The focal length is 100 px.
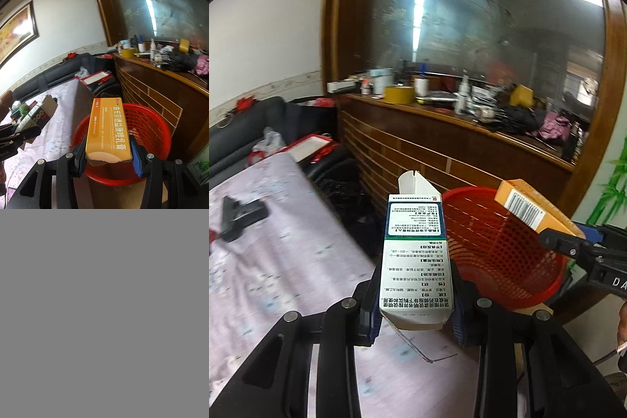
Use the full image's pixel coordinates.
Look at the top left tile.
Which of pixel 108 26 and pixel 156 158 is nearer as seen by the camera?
pixel 156 158

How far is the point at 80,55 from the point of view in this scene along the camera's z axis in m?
1.418

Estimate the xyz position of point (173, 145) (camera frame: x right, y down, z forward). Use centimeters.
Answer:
(33.5, 19.3, 36.2)

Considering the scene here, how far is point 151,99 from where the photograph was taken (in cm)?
45.5

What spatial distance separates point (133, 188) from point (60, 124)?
1.071 feet

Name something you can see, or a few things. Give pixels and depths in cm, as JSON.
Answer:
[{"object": "white box", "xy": [33, 115], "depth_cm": 14.2}, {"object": "black sofa", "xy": [62, 72], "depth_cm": 136.8}, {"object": "wooden counter", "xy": [158, 89], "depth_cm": 36.9}, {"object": "red basket", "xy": [149, 126], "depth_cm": 23.9}, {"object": "orange cream box", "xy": [108, 131], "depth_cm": 10.6}]

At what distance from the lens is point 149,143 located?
0.805 feet

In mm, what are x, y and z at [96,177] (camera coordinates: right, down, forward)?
(-14, 114, 123)

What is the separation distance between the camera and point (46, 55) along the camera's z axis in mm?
1393

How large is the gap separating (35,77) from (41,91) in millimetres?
319

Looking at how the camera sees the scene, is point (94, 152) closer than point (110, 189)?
Yes

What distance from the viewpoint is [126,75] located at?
0.655 meters

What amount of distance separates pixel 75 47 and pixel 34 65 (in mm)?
854

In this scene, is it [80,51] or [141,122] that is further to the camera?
[80,51]

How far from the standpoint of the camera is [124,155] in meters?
0.084

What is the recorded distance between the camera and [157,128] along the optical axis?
207mm

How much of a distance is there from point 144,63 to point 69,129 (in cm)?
39.8

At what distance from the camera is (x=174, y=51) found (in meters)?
0.273
